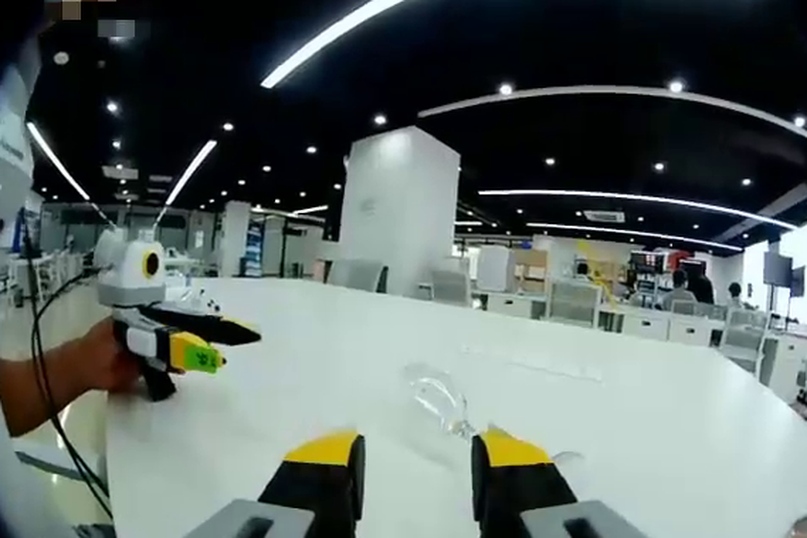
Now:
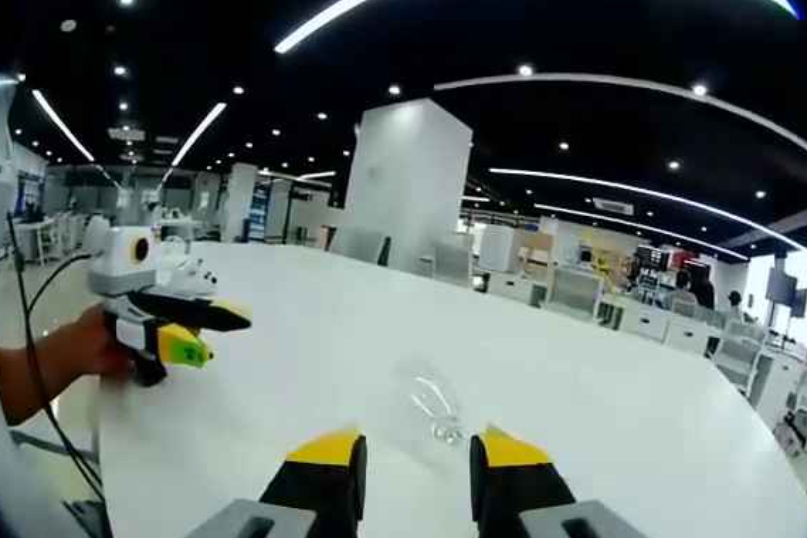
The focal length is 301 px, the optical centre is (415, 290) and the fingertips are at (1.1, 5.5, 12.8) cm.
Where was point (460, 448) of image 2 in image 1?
[466, 444]
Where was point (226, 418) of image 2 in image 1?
[231, 425]
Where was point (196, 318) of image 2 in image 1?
[206, 332]
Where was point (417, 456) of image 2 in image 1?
[423, 451]
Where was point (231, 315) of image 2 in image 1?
[241, 329]
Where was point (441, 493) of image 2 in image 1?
[448, 486]
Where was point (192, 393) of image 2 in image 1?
[199, 406]
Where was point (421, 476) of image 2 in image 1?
[427, 470]
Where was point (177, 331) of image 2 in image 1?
[190, 337]
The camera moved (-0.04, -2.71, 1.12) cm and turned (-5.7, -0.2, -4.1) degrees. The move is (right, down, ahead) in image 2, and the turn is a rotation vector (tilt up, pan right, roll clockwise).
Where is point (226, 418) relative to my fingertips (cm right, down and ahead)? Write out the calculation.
Match in image 1: (231, 425)
Lens distortion: too large to triangulate
Depth ≈ 21.1 cm
Right of the camera ≈ -16.7 cm
Down from the camera ≈ 11.3 cm
Offset = (right, down, depth) − fingertips = (-16.7, 11.3, 21.1) − (1.1, 5.5, 12.8) = (-17.8, 5.8, 8.3) cm
If I closed now, would that point be between the fingertips? no
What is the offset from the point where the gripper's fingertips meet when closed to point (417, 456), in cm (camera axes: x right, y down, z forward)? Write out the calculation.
Match in image 1: (423, 451)
Lens distortion: large, but it has little effect on this depth
Corrected for the turn = (423, 451) rotated by (5.7, 0.2, 4.1) degrees = (414, 415)
Disparity in y = 415 − 456 = -41 px
Pixels from centre = 415 − 290 = 125 px
Depth = (focal length × move down − pixels from centre × move ahead) ÷ disparity = (301 × (-2.71) − 125 × 1.12) ÷ (-41) = (-815.71 − 140) ÷ (-41) = -955.71 ÷ (-41) = 23.3 cm
Right of the camera ≈ 0.2 cm
Down from the camera ≈ 14.3 cm
Offset = (right, down, depth) − fingertips = (0.2, 14.3, 23.3) − (1.1, 5.5, 12.8) = (-0.9, 8.8, 10.5) cm
If I closed now, would that point be between the fingertips? no
